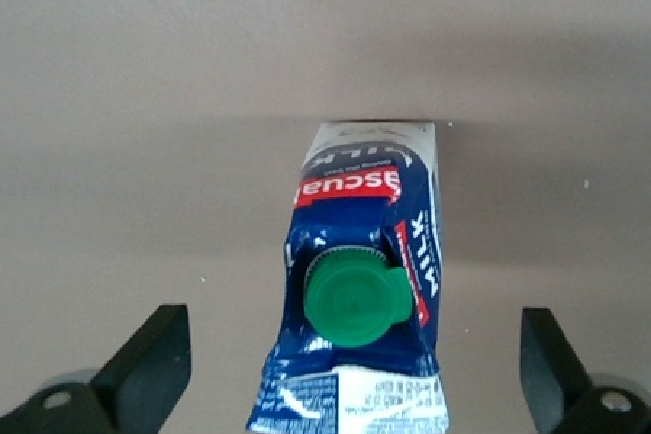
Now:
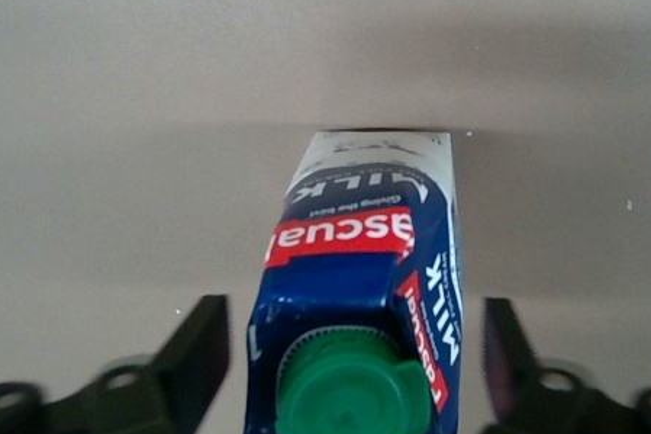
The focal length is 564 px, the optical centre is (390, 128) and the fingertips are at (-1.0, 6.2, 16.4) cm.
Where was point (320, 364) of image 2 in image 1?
[335, 267]
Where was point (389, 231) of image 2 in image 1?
[382, 182]
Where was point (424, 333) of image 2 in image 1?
[409, 268]
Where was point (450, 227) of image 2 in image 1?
[431, 191]
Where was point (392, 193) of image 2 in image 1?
[384, 158]
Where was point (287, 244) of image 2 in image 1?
[309, 192]
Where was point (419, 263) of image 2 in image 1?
[406, 214]
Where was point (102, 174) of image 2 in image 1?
[138, 161]
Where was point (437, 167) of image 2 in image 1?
[421, 146]
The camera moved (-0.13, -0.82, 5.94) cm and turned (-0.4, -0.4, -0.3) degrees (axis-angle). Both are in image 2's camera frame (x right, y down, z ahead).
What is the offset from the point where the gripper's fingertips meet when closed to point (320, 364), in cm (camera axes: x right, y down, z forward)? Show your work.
In image 1: (335, 267)
Lens distortion: small
Without the rotation = (335, 267) rotated by (0.4, 0.4, 0.3) degrees = (338, 262)
Disparity in y = 262 - 364 = -102 px
Pixels from centre = 262 - 128 = 134 px
Depth = (focal length · move down - pixels from centre · move ahead) / disparity = (564 · (-0.82) - 134 · 5.94) / (-102) = (-462.48 - 795.96) / (-102) = -1258.44 / (-102) = 12.3 cm
Right of the camera = (x - centre x) · depth / focal length = (320 - 390) · 12.3 / 564 = -1.5 cm
Down from the camera = (y - centre y) · depth / focal length = (364 - 128) · 12.3 / 564 = 5.1 cm
Offset = (right, down, depth) - fingertips = (-1.5, 5.1, 12.3) - (-1.0, 6.2, 16.4) = (-0.5, -1.1, -4.1) cm
Between the fingers? maybe
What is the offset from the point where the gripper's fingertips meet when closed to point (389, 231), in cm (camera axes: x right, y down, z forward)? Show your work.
In image 1: (382, 182)
Lens distortion: small
Without the rotation = (382, 182) rotated by (0.4, 0.4, 0.3) degrees = (386, 178)
Disparity in y = 178 - 231 = -53 px
Pixels from centre = 178 - 128 = 50 px
Depth = (focal length · move down - pixels from centre · move ahead) / disparity = (564 · (-0.82) - 50 · 5.94) / (-53) = (-462.48 - 297) / (-53) = -759.48 / (-53) = 14.3 cm
Right of the camera = (x - centre x) · depth / focal length = (389 - 390) · 14.3 / 564 = 0.0 cm
Down from the camera = (y - centre y) · depth / focal length = (231 - 128) · 14.3 / 564 = 2.6 cm
Offset = (right, down, depth) - fingertips = (0.0, 2.6, 14.3) - (-1.0, 6.2, 16.4) = (1.0, -3.6, -2.1) cm
Between the fingers? no
